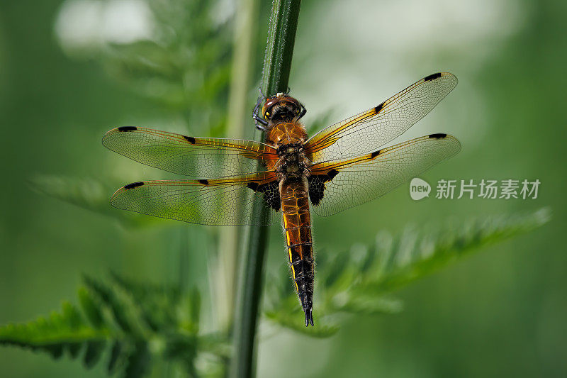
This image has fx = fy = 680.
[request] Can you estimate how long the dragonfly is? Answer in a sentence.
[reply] End to end, the dragonfly spans about 2.8 in.
